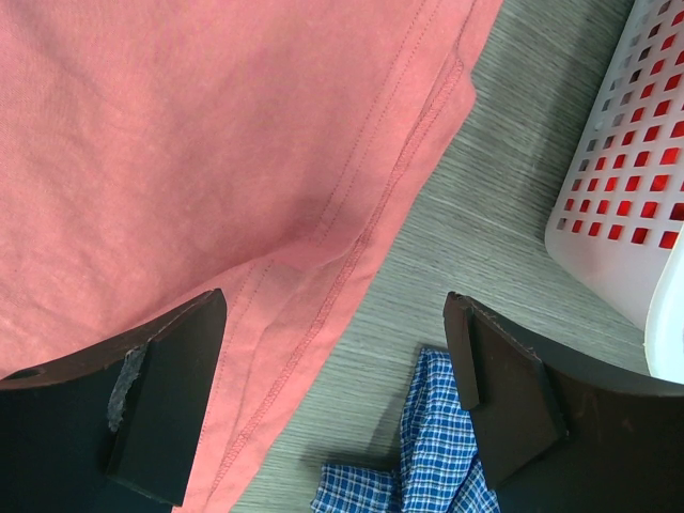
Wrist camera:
i need the depth for pixel (204, 402)
5.1 inches, roughly.
i need the depth for pixel (452, 477)
8.9 inches, roughly.
i need the depth for pixel (217, 212)
7.4 inches, roughly.
